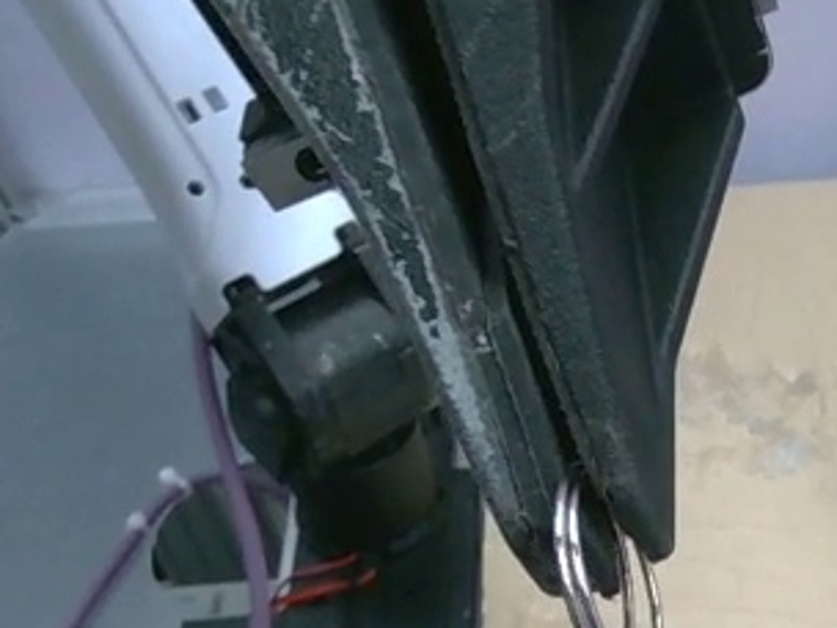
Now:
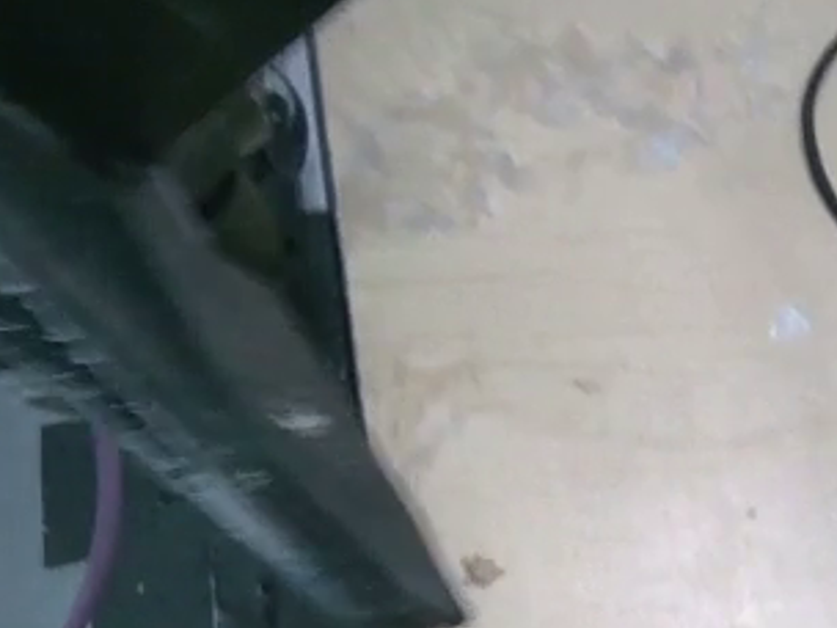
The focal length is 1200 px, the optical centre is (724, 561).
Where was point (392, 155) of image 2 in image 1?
hidden
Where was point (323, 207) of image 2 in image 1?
[467, 467]
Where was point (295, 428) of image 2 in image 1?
moved
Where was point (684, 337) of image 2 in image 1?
[787, 622]
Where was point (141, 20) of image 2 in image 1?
moved
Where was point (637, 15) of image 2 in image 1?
[774, 344]
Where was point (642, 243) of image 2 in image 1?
[758, 535]
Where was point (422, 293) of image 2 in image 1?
hidden
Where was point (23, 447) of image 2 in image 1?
out of view
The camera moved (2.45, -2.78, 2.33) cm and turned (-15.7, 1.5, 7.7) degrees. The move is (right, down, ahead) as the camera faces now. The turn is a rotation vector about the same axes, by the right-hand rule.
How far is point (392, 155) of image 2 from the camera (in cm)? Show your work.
Same point in image 1: hidden, so can't triangulate
Depth by eye ≈ 54.6 cm
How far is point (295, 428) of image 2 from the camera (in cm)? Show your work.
Same point in image 1: it moved, so can't triangulate
Depth by eye ≈ 13.2 cm
